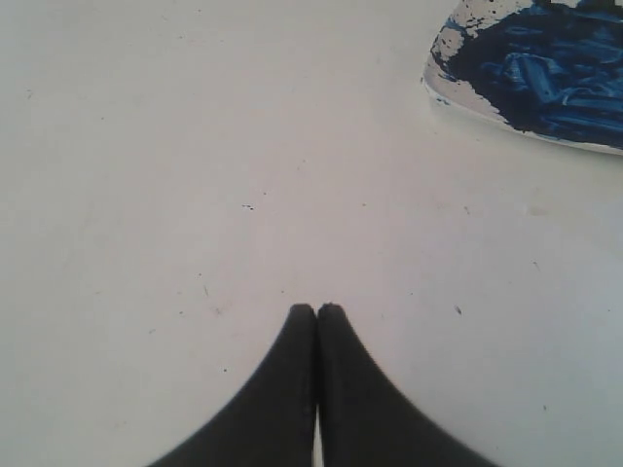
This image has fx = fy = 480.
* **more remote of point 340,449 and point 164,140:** point 164,140
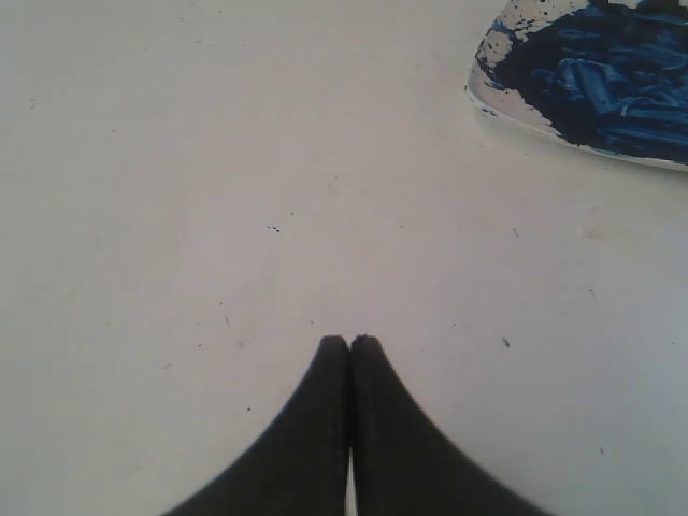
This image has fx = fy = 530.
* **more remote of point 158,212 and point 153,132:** point 153,132
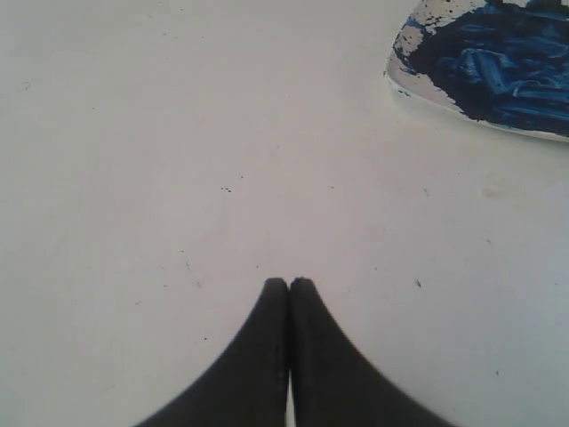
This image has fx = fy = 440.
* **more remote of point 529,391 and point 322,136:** point 322,136
